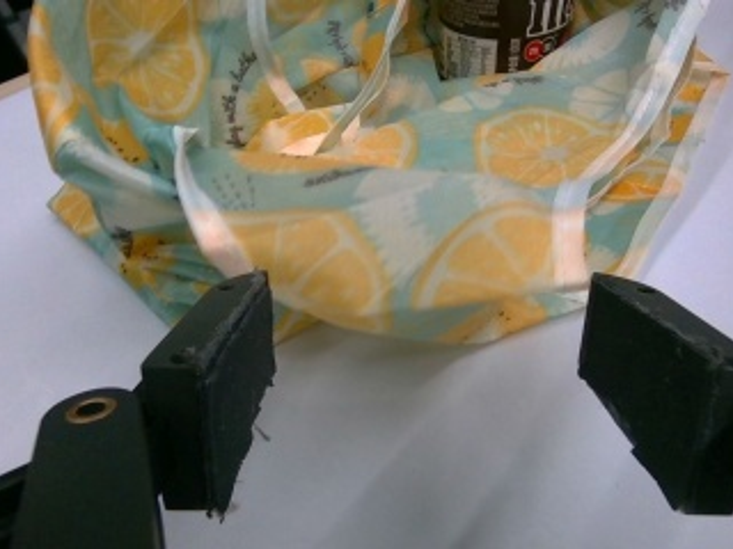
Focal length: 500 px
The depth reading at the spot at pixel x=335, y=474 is 5.8 inches.
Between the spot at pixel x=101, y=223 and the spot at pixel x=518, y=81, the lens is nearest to the spot at pixel x=101, y=223.
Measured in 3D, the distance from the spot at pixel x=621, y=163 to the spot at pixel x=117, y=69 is 6.6 inches.
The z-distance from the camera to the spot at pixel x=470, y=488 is 5.5 inches.
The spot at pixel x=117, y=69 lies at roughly 6.5 inches from the camera.
